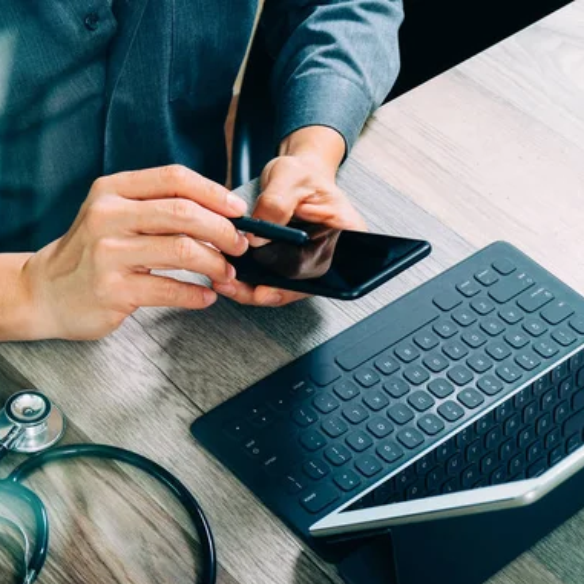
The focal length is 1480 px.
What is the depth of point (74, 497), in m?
1.019
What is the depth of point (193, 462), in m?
1.035
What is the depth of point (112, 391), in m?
1.074
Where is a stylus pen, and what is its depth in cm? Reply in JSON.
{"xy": [270, 230], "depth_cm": 105.9}
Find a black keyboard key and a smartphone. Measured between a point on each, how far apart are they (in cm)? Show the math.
Black keyboard key: pixel (383, 339), depth ≈ 109.6 cm
Smartphone: pixel (330, 261), depth ≈ 106.4 cm
Gap in the image plane ≈ 7.0 cm
Depth gap = 109.6 − 106.4 = 3.2 cm
Total distance = √(gap in the image plane² + depth gap²) = √(7.0² + 3.2²) = 7.7 cm
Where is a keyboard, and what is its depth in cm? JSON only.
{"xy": [425, 396], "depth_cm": 105.8}
